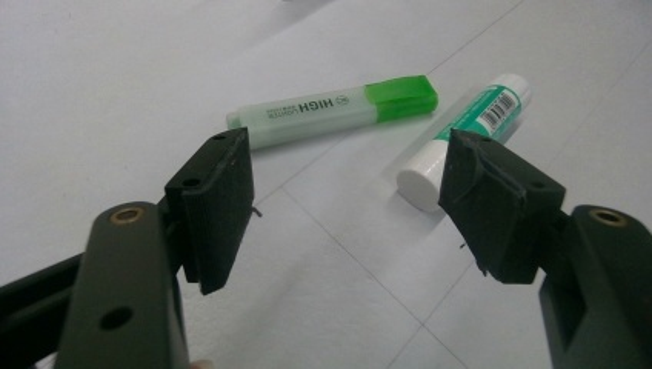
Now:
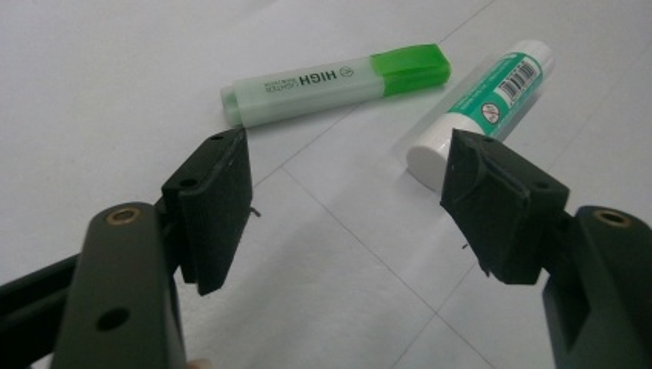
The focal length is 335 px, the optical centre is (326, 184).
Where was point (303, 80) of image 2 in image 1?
[302, 107]
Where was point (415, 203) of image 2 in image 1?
[405, 222]
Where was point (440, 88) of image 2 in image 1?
[428, 116]
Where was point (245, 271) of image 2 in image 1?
[245, 283]
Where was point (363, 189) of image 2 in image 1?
[356, 209]
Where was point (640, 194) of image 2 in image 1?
hidden
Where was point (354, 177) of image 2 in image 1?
[348, 197]
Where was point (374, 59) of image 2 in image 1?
[368, 88]
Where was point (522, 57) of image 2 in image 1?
[501, 89]
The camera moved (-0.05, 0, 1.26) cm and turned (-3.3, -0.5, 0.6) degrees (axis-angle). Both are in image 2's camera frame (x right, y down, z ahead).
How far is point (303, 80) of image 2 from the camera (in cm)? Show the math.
Match in image 1: (302, 107)
Lens distortion: small
With the camera's turn undone = (302, 107) rotated by (3.3, 0.5, -0.6) degrees = (304, 87)
Shift in y = 87 − 80 = 7 px, too small to triangulate
Depth by eye ≈ 16.6 cm
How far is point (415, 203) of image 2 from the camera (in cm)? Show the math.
Match in image 1: (405, 222)
Lens distortion: small
With the camera's turn undone = (405, 222) rotated by (3.3, 0.5, -0.6) degrees = (408, 202)
Shift in x = 408 − 415 = -7 px, too small to triangulate
Depth by eye ≈ 15.3 cm
